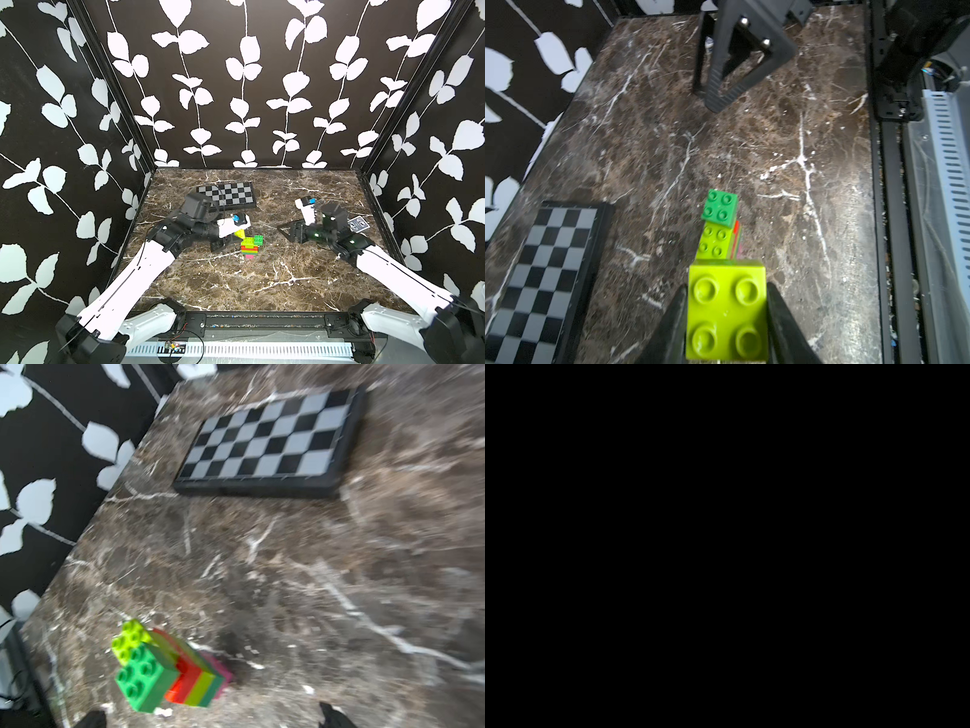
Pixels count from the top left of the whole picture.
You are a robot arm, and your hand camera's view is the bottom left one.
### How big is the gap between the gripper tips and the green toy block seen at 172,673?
around 9.4 centimeters

